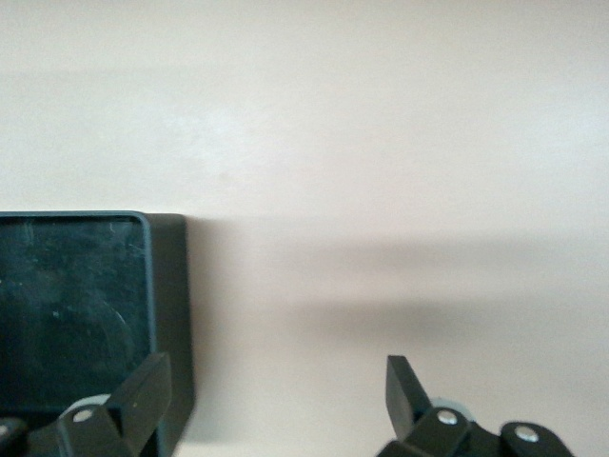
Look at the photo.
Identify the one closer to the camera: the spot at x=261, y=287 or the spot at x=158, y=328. the spot at x=158, y=328
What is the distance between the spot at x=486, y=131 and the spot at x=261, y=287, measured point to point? 27.4cm
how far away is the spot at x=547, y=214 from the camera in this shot 36.2cm
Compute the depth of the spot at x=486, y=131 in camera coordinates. 35.8cm
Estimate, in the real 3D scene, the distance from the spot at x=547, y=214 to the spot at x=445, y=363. 18.1cm
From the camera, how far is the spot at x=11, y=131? 39.0cm
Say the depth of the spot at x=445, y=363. 38.2cm
